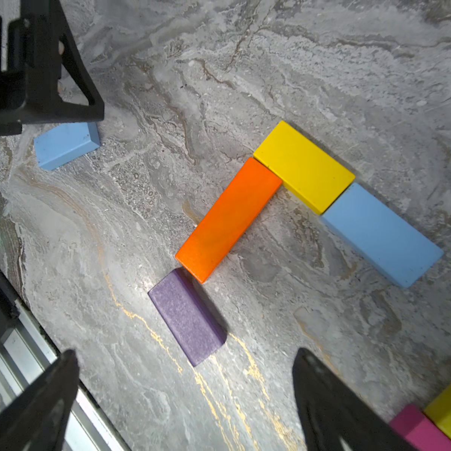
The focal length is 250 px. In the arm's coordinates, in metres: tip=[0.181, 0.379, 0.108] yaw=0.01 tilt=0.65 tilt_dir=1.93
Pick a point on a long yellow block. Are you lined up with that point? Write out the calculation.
Long yellow block: at (315, 177)
Where the gripper would land if lowered vertically: (223, 311)
Offset right in the picture ~ 0.066 m
Offset up in the picture ~ 0.087 m
Picture right, in the arm's axes = (cos(yaw), sin(yaw)) = (cos(0.01), sin(0.01)) = (1.000, 0.010)
Picture up, in the arm's axes = (-sin(yaw), cos(yaw)) = (-0.010, 1.000)
Move = offset right * picture right + offset up * picture up = 0.066 * (1.000, 0.010) + 0.087 * (-0.010, 1.000) = (0.065, 0.088) m
New position = tip + move = (0.181, 0.379) + (0.065, 0.088) = (0.246, 0.467) m
Distance to move = sqrt(0.065**2 + 0.088**2) = 0.109 m
Lined up (within 0.02 m)? 0.109 >= 0.02, so no
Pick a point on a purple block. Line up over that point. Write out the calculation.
Purple block: at (200, 335)
Where the gripper would land if lowered vertically: (223, 311)
Offset right in the picture ~ -0.015 m
Offset up in the picture ~ -0.014 m
Picture right, in the arm's axes = (cos(yaw), sin(yaw)) = (cos(0.01), sin(0.01)) = (1.000, 0.010)
Picture up, in the arm's axes = (-sin(yaw), cos(yaw)) = (-0.010, 1.000)
Move = offset right * picture right + offset up * picture up = -0.015 * (1.000, 0.010) + (-0.014) * (-0.010, 1.000) = (-0.015, -0.014) m
New position = tip + move = (0.181, 0.379) + (-0.015, -0.014) = (0.166, 0.365) m
Distance to move = sqrt((-0.015)**2 + (-0.014)**2) = 0.021 m
Lined up to begin with (within 0.02 m)? 0.021 >= 0.02, so no
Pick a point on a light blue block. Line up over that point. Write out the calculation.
Light blue block: at (388, 241)
Where the gripper would land if lowered vertically: (223, 311)
Offset right in the picture ~ 0.103 m
Offset up in the picture ~ 0.048 m
Picture right, in the arm's axes = (cos(yaw), sin(yaw)) = (cos(0.01), sin(0.01)) = (1.000, 0.010)
Picture up, in the arm's axes = (-sin(yaw), cos(yaw)) = (-0.010, 1.000)
Move = offset right * picture right + offset up * picture up = 0.103 * (1.000, 0.010) + 0.048 * (-0.010, 1.000) = (0.103, 0.049) m
New position = tip + move = (0.181, 0.379) + (0.103, 0.049) = (0.284, 0.428) m
Distance to move = sqrt(0.103**2 + 0.049**2) = 0.114 m
Lined up to begin with (within 0.02 m)? 0.114 >= 0.02, so no
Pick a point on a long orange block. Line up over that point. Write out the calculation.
Long orange block: at (253, 186)
Where the gripper would land if lowered vertically: (223, 311)
Offset right in the picture ~ 0.025 m
Offset up in the picture ~ 0.085 m
Picture right, in the arm's axes = (cos(yaw), sin(yaw)) = (cos(0.01), sin(0.01)) = (1.000, 0.010)
Picture up, in the arm's axes = (-sin(yaw), cos(yaw)) = (-0.010, 1.000)
Move = offset right * picture right + offset up * picture up = 0.025 * (1.000, 0.010) + 0.085 * (-0.010, 1.000) = (0.024, 0.085) m
New position = tip + move = (0.181, 0.379) + (0.024, 0.085) = (0.205, 0.464) m
Distance to move = sqrt(0.024**2 + 0.085**2) = 0.088 m
Lined up to begin with (within 0.02 m)? 0.088 >= 0.02, so no
